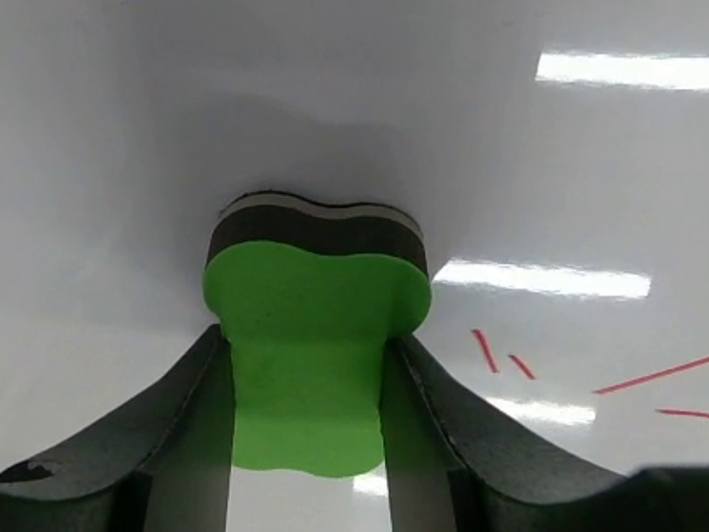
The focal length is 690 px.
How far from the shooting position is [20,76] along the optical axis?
0.126m

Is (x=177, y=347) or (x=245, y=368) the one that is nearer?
(x=245, y=368)

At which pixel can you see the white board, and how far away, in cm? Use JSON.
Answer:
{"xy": [193, 34], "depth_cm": 11.6}

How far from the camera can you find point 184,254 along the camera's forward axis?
151 millimetres

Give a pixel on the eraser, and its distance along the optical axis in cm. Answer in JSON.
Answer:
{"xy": [315, 322], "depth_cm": 13.6}

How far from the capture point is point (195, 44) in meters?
0.118

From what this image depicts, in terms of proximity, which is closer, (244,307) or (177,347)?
(244,307)

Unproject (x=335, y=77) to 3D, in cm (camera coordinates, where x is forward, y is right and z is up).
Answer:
(11.9, -0.3, 3.3)

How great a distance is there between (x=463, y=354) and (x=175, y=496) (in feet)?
0.320

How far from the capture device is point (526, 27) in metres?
0.110

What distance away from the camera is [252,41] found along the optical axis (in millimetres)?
116

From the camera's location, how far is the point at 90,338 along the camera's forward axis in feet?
0.570

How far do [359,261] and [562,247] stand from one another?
4.2 centimetres

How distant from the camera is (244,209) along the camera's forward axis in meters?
0.133

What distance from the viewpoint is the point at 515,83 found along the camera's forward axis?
11.6cm

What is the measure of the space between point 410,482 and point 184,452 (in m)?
0.034

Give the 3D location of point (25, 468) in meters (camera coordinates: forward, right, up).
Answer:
(0.074, -0.037, -0.022)

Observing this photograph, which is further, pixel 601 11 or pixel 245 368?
pixel 245 368

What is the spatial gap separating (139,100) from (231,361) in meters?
0.055
